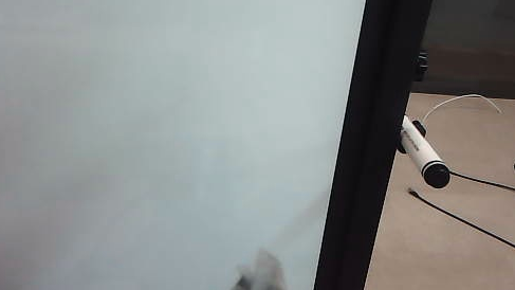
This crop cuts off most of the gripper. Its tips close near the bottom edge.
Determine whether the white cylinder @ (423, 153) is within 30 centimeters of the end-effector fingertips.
yes
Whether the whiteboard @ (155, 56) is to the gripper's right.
no
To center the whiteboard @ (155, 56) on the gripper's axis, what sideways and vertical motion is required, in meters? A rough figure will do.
Move 0.08 meters left and 0.05 meters down.
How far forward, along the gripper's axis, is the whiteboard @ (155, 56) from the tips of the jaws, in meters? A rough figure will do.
I'd say 0.20 meters.
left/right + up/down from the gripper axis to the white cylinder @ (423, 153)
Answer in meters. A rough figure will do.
Go 0.08 meters right and 0.10 meters down.
